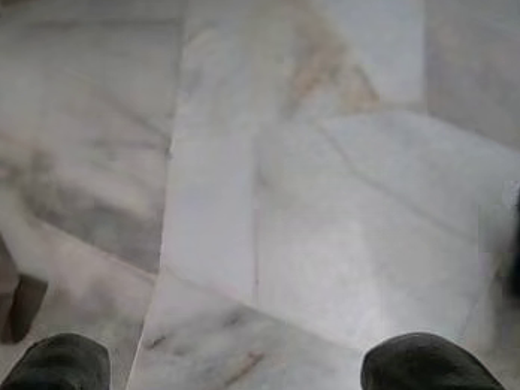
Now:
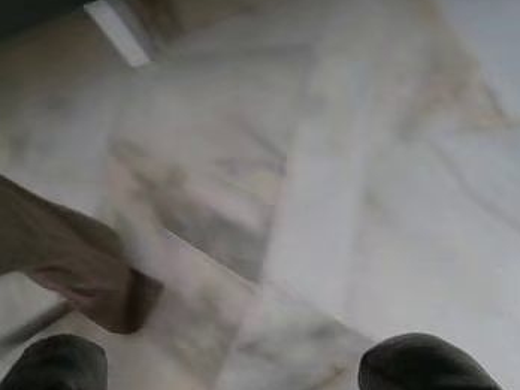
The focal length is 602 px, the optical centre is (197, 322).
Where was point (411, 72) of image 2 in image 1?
[285, 52]
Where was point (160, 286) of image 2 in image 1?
[43, 284]
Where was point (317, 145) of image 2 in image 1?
[201, 125]
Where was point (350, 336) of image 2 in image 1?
[264, 322]
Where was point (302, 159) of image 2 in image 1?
[187, 139]
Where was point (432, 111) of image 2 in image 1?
[311, 91]
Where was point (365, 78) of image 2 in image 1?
[240, 56]
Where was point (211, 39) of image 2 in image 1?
[65, 5]
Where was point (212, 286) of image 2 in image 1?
[105, 281]
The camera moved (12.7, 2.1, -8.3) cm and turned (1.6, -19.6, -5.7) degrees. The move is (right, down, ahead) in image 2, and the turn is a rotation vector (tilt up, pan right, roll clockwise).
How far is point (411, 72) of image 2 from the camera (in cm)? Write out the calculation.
Same point in image 1: (285, 52)
Lens distortion: small
Corrected for the turn = (285, 52) rotated by (-1.6, 19.6, 5.7) degrees = (543, 61)
Disparity in x = 543 - 411 = 132 px
Pixels from centre = 543 - 197 = 346 px
Depth = (focal length * move right - pixels from centre * move ahead) / disparity = (602 * 12.7 - 346 * (-8.3)) / 132 = (7645.4 - (-2871.8)) / 132 = 10517.2 / 132 = 79.7 cm
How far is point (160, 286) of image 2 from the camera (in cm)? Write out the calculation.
Same point in image 1: (43, 284)
Lens distortion: small
Corrected for the turn = (43, 284) rotated by (-1.6, 19.6, 5.7) degrees = (256, 297)
Disparity in x = 256 - 160 = 96 px
Pixels from centre = 256 - 197 = 59 px
Depth = (focal length * move right - pixels from centre * move ahead) / disparity = (602 * 12.7 - 59 * (-8.3)) / 96 = (7645.4 - (-489.7)) / 96 = 8135.1 / 96 = 84.7 cm
